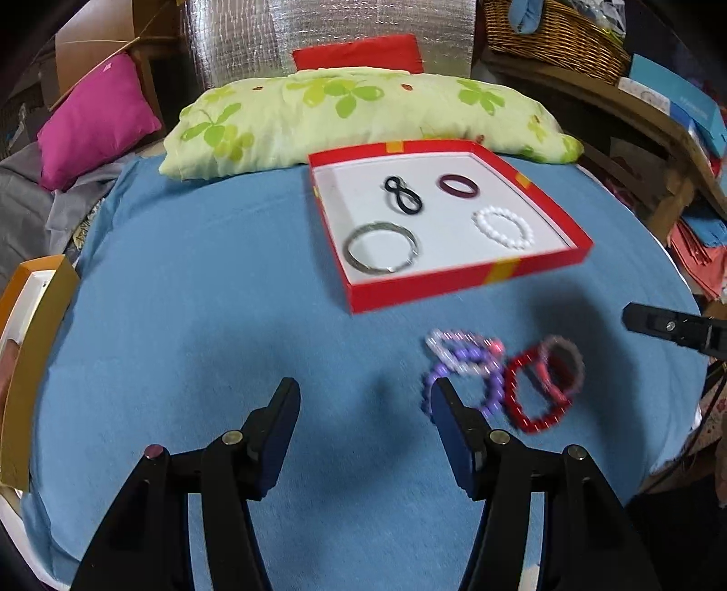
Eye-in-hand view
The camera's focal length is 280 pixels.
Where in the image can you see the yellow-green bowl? Not in view.
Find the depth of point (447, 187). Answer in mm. 297
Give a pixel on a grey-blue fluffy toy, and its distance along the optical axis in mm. No grey-blue fluffy toy in this image.
